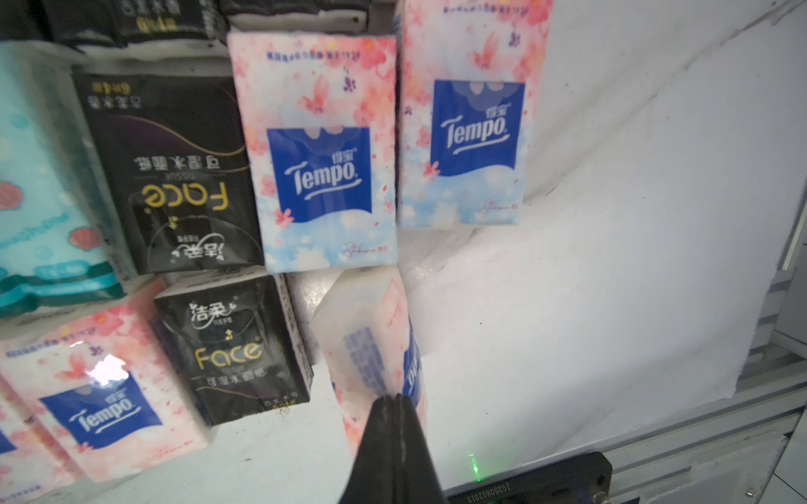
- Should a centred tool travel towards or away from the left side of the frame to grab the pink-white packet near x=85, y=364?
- Towards
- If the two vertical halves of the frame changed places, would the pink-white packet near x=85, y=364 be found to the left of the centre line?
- No
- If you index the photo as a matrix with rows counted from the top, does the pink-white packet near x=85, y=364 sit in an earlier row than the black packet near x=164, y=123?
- No
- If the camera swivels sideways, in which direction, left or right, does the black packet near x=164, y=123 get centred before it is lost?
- Left
